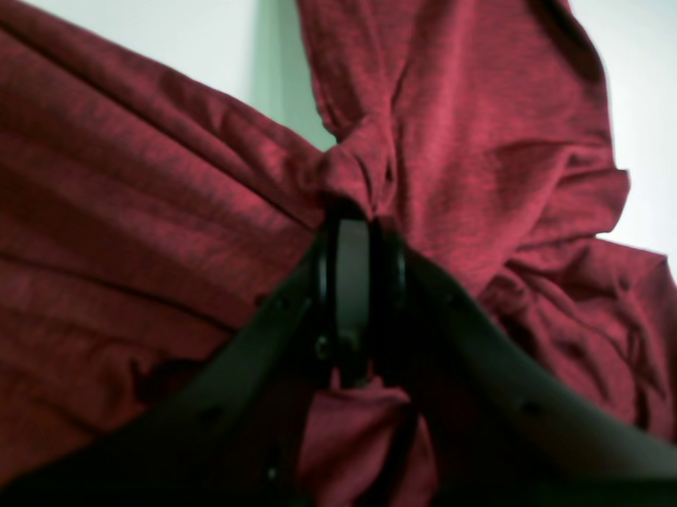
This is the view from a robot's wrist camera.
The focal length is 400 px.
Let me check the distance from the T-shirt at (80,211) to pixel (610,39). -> 248 millimetres
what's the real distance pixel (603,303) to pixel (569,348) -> 26 millimetres
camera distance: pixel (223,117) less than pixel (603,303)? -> Yep
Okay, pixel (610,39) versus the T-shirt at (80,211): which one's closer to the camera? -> The T-shirt at (80,211)
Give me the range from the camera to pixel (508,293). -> 152 millimetres
